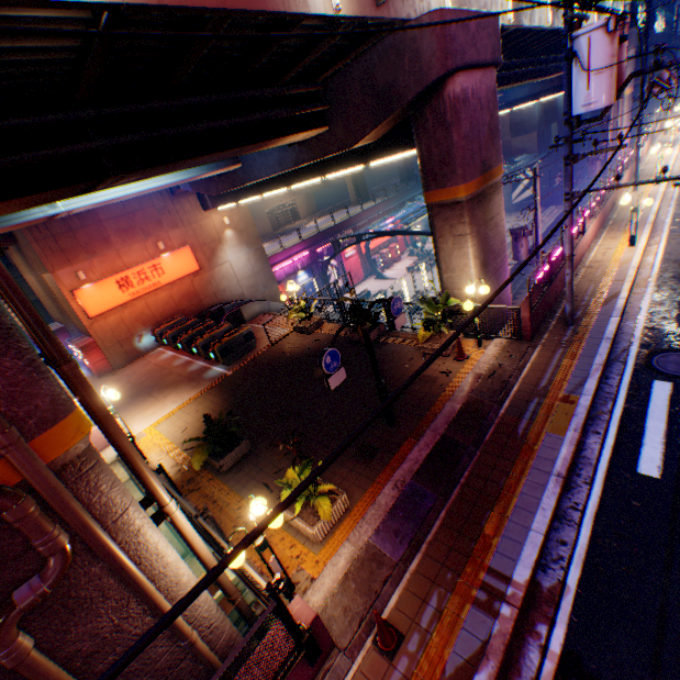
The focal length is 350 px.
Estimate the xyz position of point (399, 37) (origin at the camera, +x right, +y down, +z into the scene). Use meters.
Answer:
(1.53, -7.83, 9.01)

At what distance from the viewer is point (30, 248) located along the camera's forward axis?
17.4 m

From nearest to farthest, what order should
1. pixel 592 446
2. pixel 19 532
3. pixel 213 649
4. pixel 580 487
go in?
pixel 19 532, pixel 213 649, pixel 580 487, pixel 592 446

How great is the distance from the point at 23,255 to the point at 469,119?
79.5 ft

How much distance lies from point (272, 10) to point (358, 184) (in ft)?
160

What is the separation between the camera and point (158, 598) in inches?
186

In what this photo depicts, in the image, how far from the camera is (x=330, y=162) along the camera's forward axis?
1409cm

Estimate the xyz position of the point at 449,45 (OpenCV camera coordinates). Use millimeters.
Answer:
(2757, -7426, 8785)

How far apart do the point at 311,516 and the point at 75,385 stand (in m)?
5.04

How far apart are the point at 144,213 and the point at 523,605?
2276 centimetres

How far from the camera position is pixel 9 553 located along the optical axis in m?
3.79

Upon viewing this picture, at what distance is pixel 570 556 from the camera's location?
6.15 m

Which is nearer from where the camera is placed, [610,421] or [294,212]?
[610,421]

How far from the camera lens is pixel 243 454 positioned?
1007 cm

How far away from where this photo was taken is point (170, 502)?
5.46 metres

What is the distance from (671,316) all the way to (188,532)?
14160 millimetres

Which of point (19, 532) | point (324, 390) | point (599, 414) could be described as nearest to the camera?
point (19, 532)

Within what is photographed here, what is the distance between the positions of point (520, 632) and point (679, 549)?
117 inches

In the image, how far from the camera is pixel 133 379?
696 inches

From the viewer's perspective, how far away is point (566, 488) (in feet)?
23.6

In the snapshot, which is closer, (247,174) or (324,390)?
(324,390)

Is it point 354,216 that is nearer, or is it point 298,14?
point 298,14

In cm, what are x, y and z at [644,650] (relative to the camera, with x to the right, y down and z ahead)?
(418, 427, 495)
